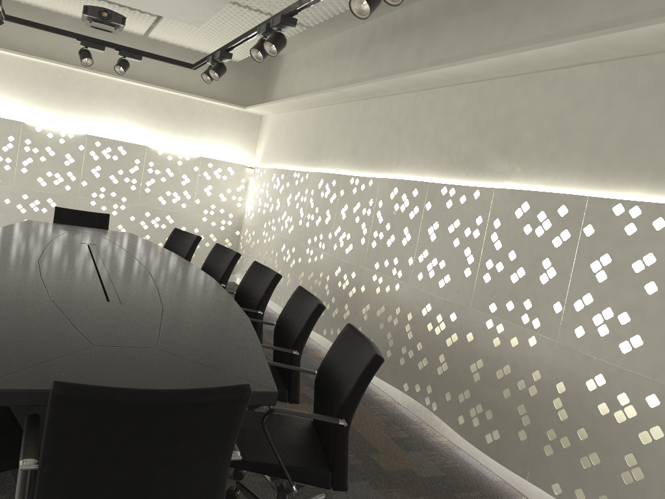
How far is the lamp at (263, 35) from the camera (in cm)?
318.0
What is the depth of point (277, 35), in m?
2.92
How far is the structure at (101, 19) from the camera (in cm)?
477.9
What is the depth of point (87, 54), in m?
4.42
